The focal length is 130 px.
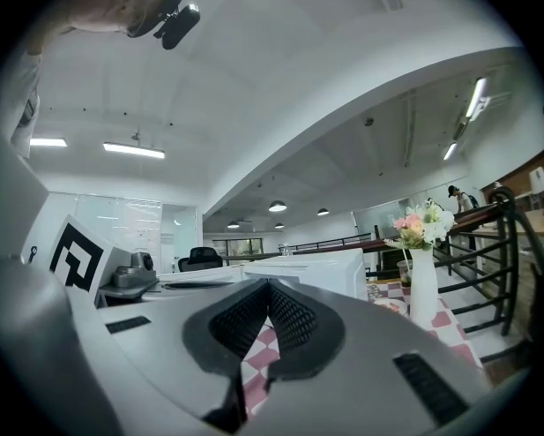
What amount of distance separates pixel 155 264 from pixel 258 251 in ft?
10.188

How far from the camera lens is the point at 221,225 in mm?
4487

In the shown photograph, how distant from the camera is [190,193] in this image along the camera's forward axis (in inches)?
119.91

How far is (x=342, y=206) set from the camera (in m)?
4.230

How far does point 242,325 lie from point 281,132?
1.698 m

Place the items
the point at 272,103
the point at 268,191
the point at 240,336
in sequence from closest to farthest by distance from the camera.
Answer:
the point at 240,336, the point at 272,103, the point at 268,191

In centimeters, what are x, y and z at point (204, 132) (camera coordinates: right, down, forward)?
(-138.2, -173.6, 226.0)

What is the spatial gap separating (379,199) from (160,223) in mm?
6296

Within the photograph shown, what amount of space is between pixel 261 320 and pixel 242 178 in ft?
6.580

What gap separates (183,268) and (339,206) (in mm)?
4590

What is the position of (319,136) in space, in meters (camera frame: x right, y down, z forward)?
(0.499, -0.854, 1.220)

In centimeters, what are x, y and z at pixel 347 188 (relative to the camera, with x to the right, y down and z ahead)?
(256.7, -99.8, 409.4)

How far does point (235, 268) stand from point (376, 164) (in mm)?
4322

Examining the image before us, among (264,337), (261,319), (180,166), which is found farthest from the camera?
(180,166)

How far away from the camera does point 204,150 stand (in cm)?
270.4

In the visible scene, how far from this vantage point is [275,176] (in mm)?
3454

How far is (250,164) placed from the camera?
177.9 cm

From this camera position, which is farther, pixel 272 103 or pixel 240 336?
pixel 272 103

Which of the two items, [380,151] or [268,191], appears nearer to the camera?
[380,151]

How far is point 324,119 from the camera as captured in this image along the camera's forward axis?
1026 mm

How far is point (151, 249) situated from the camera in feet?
8.388

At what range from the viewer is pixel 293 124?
1270mm

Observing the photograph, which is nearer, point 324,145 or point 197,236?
point 324,145
